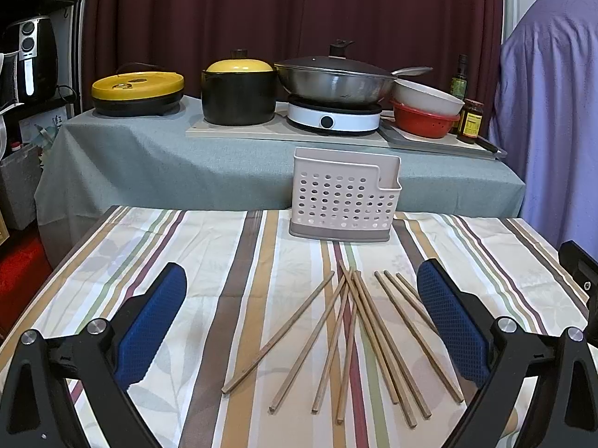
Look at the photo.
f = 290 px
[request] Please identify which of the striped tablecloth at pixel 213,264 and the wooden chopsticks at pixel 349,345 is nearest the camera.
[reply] The wooden chopsticks, it seems.
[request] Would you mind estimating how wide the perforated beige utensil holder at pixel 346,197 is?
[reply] It measures about 18.4 centimetres.
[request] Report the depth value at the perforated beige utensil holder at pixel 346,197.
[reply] Somewhere near 47.0 centimetres.
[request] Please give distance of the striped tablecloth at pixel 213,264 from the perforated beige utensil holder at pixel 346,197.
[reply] I get 24.1 centimetres.
